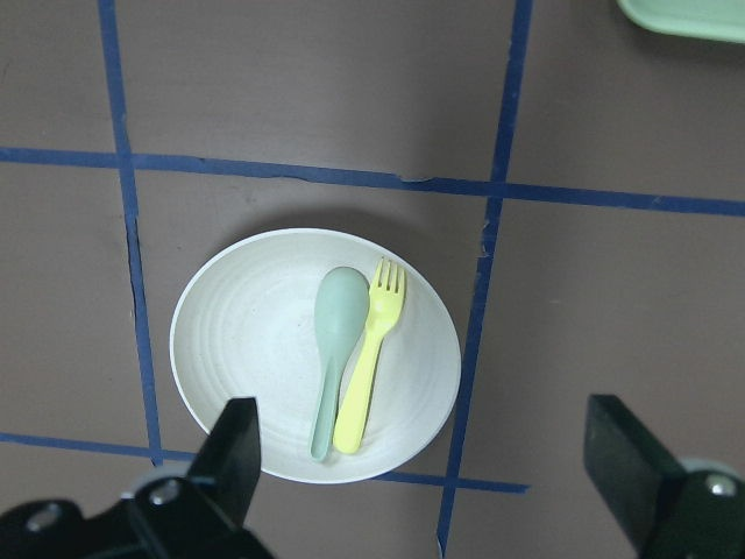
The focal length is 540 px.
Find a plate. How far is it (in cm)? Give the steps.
Pixel: (241, 325)
Endpoints: (198, 273), (435, 434)
Span in the image = √((435 − 198)² + (434 − 273)²) = 287 px
True span ≈ 19.6 cm
Depth = focal length × true span / span in the image = 540 × 19.6 / 287 = 36.9 cm
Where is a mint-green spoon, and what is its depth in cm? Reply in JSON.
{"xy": [342, 299], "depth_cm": 36.3}
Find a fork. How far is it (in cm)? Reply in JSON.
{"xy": [389, 282], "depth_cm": 36.4}
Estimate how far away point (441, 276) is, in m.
0.371
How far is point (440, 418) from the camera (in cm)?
38.3
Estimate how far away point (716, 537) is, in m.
0.084
